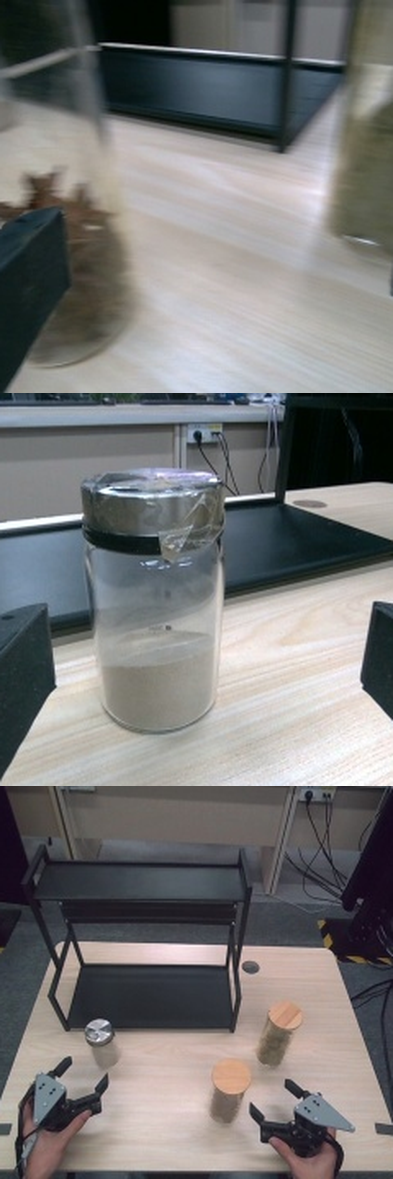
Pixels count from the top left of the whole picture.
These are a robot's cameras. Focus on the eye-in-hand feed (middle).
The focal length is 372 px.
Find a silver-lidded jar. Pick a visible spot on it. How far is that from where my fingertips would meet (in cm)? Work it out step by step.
Where the fingertips would meet: pixel (208, 617), depth ~ 11.4 cm
Silver-lidded jar: pixel (154, 596), depth ~ 13.4 cm
Forward = object depth - fingertip depth = 13.4 - 11.4 = 2.0 cm
Right of the fingertips ~ -1.8 cm
Down from the fingertips ~ -0.6 cm
Distance = sqrt(forward**2 + right**2 + down**2) = sqrt(2.0**2 + (-1.8)**2 + (-0.6)**2) = 2.8 cm
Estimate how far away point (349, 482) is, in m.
1.45
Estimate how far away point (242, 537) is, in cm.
37.7
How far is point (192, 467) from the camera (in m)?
1.70
